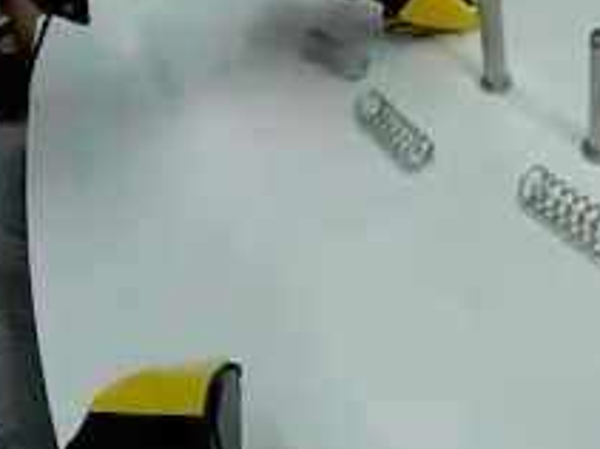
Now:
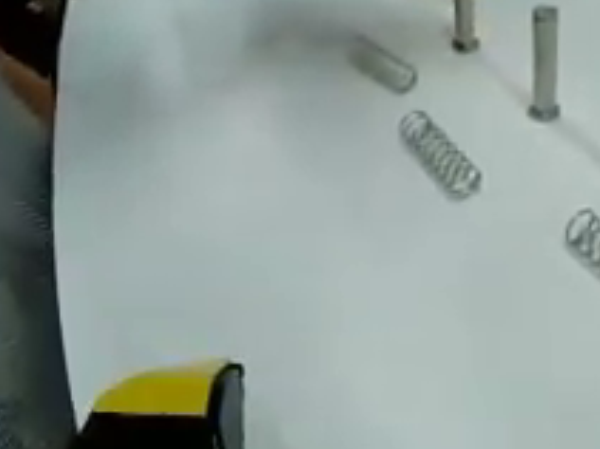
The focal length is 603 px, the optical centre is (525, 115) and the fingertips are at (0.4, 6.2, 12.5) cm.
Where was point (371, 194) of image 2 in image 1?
[328, 174]
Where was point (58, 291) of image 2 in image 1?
[32, 293]
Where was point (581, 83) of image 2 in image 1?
[533, 54]
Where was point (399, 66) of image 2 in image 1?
[351, 55]
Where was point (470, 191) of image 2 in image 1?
[424, 163]
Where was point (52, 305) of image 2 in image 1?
[28, 307]
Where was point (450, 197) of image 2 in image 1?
[405, 170]
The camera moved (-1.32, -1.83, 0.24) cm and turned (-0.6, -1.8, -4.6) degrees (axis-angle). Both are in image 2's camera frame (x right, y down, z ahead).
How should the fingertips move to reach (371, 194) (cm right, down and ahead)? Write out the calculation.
Match in image 1: (328, 174)
Lens distortion: small
Without the rotation = (328, 174) rotated by (0.6, 1.8, 4.6) degrees = (345, 152)
Shift in y = 152 − 194 = -42 px
Pixels from centre = 152 − 115 = 37 px
Depth = (focal length × move down − pixels from centre × move ahead) / shift = (603 × (-1.83) − 37 × 0.24) / (-42) = (-1103.49 − 8.88) / (-42) = -1112.37 / (-42) = 26.5 cm
Right of the camera ≈ -7.0 cm
Down from the camera ≈ 3.6 cm
Offset = (right, down, depth) − fingertips = (-7.0, 3.6, 26.5) − (0.4, 6.2, 12.5) = (-7.4, -2.6, 14.0) cm
Is that point where the fingertips would close? no
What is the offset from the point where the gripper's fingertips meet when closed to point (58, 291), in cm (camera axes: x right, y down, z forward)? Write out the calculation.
Match in image 1: (32, 293)
Lens distortion: too large to triangulate
Estimated depth ≈ 19.9 cm
Right of the camera ≈ -20.7 cm
Down from the camera ≈ 7.8 cm
Offset = (right, down, depth) − fingertips = (-20.7, 7.8, 19.9) − (0.4, 6.2, 12.5) = (-21.1, 1.6, 7.4) cm
Is that point where the fingertips would close? no
